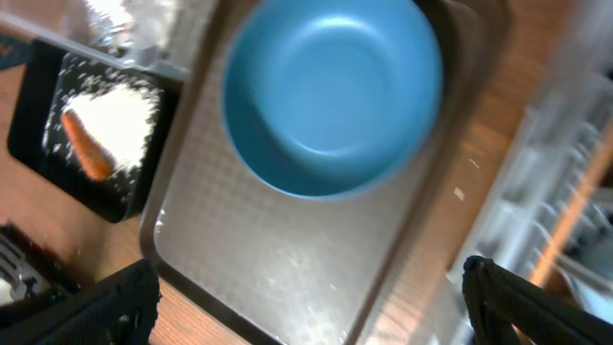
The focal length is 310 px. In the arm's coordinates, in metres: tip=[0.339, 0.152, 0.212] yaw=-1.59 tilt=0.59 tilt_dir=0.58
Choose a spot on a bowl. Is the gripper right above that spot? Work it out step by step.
Bowl: pixel (332, 86)
Where the gripper would land: (384, 218)
Offset right in the picture ≈ -0.051 m
Offset up in the picture ≈ 0.132 m
Picture right, in the arm's axes = (cos(yaw), sin(yaw)) = (cos(-1.59), sin(-1.59)) = (-0.019, -1.000)
Picture up, in the arm's axes = (-sin(yaw), cos(yaw)) = (1.000, -0.019)
Move = offset right * picture right + offset up * picture up = -0.051 * (-0.019, -1.000) + 0.132 * (1.000, -0.019) = (0.133, 0.048) m
Goal = tip + move = (0.339, 0.152) + (0.133, 0.048) = (0.472, 0.200) m
Distance to move = sqrt(0.133^2 + 0.048^2) = 0.141 m
Lined up (within 0.02 m)? 0.141 >= 0.02, so no
